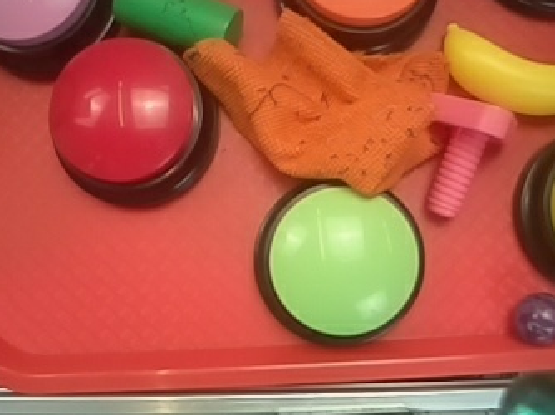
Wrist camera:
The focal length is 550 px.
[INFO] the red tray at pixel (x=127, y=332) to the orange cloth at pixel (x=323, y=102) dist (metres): 0.153
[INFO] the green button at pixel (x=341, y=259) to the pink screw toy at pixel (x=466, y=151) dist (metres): 0.081
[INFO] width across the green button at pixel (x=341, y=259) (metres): 0.079
